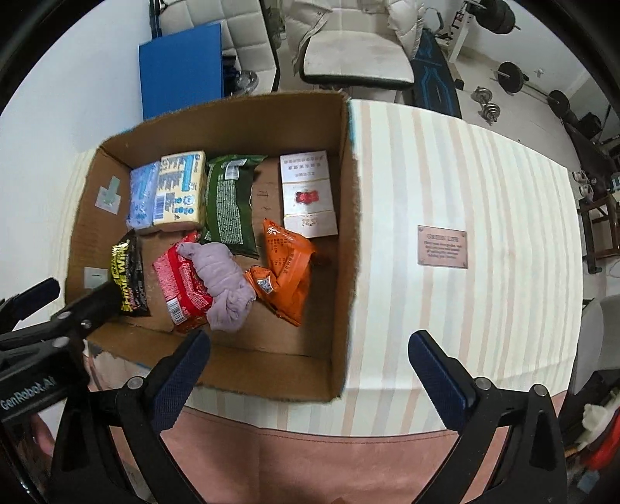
What's the distance to the point at (458, 179) from the camera position? Report lengths in inches. Around 9.6 inches.
What's the distance to the point at (241, 237) from the camera position? Report lengths in inches. Around 8.7 inches.
What's the distance to the point at (354, 422) from the camera position? Report lengths in inches. Around 8.5 inches.
What's the distance to the point at (239, 64) from the camera position? Report lengths in inches. Around 21.7 inches.
